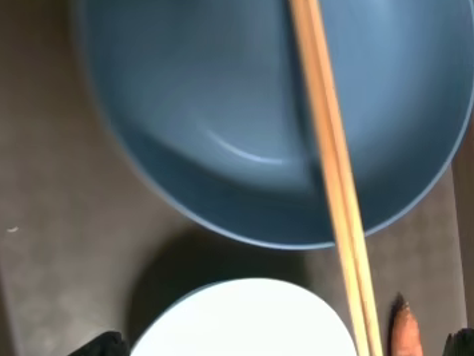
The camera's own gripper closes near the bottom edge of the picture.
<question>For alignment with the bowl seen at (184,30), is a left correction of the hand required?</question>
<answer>Yes.</answer>
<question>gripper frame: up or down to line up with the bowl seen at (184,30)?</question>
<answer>up</answer>
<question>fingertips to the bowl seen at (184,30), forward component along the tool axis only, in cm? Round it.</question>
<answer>18</answer>
